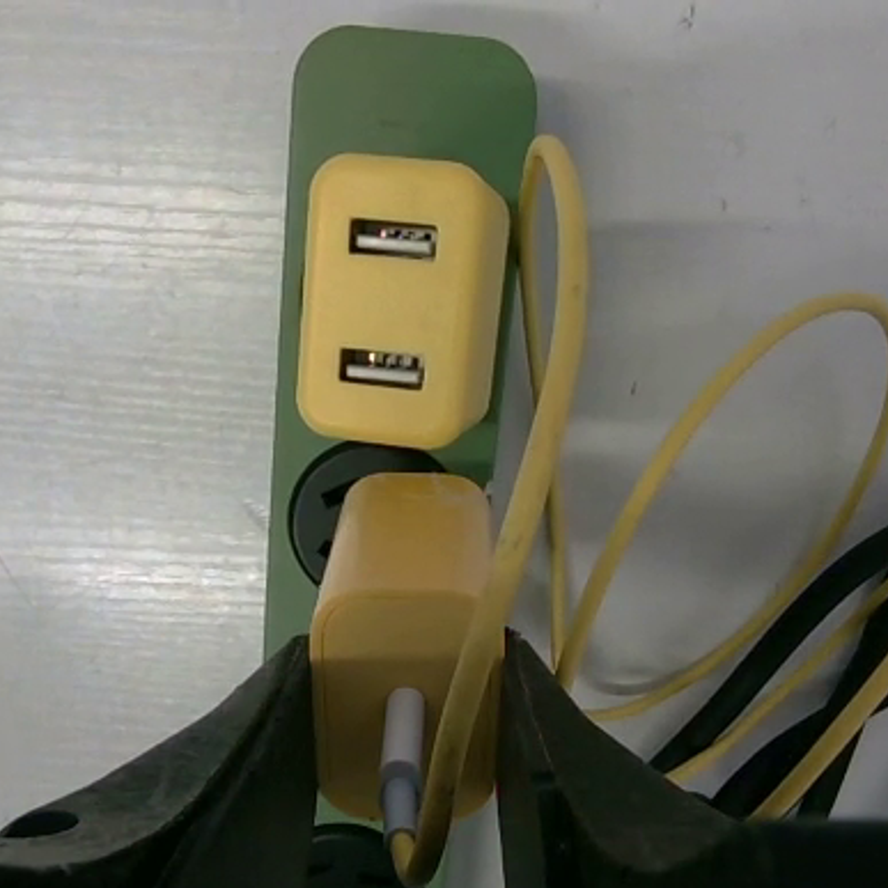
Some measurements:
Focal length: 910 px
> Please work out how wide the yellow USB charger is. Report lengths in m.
0.029 meters
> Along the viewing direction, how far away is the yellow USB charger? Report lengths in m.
0.128 meters
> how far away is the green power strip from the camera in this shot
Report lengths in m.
0.162 meters
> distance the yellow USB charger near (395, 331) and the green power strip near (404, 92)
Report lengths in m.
0.062 meters
